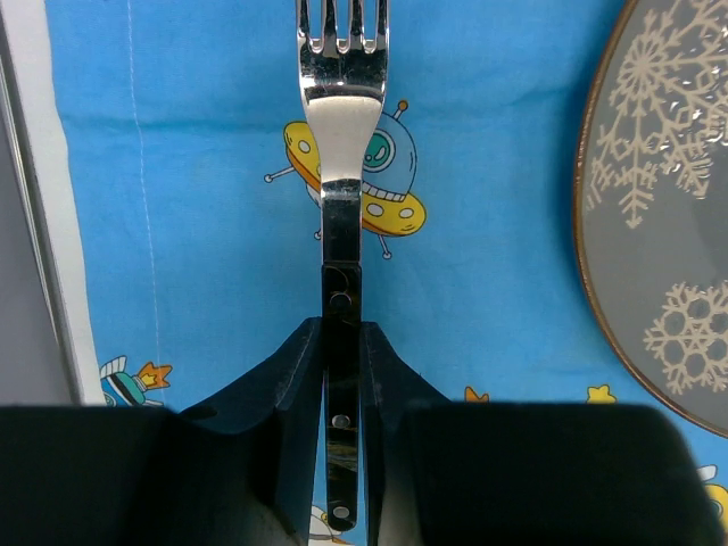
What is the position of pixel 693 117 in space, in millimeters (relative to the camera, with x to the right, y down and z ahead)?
(109, -53, 143)

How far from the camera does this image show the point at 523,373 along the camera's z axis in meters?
0.179

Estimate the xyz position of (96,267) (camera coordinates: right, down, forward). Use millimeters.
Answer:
(-103, -5, 172)

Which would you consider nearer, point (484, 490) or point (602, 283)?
point (484, 490)

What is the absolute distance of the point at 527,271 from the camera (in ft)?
0.546

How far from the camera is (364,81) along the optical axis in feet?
0.383

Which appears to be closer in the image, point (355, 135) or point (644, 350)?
point (355, 135)

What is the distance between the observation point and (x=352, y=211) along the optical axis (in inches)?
5.04

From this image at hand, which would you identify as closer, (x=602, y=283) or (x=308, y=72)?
(x=308, y=72)

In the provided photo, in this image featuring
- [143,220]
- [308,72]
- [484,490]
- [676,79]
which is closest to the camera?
[484,490]

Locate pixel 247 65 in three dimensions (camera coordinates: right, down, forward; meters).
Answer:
(-0.038, -0.073, 0.149)

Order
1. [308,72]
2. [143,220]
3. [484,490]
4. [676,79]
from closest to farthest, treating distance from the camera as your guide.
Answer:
1. [484,490]
2. [308,72]
3. [676,79]
4. [143,220]

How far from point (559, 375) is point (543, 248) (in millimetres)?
54

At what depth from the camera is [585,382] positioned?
17.9 cm

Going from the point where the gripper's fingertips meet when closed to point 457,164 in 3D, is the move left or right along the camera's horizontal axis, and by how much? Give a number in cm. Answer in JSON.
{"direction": "right", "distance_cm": 4.0}

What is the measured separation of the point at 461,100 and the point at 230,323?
0.119m

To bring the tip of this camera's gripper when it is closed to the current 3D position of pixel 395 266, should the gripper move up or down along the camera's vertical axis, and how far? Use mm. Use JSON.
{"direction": "up", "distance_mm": 22}

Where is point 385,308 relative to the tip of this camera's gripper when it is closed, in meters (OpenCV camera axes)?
(0.015, -0.006, 0.023)

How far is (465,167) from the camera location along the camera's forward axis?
0.513 feet

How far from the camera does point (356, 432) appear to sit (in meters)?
0.141

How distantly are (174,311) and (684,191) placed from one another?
0.626 ft

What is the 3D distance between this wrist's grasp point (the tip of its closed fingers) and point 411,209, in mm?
50

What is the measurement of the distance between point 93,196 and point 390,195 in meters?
0.110

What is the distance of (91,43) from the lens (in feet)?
0.490

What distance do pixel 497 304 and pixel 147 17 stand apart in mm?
159

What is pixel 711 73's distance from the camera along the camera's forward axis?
5.50 inches

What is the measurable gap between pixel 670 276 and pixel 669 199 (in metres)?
0.028
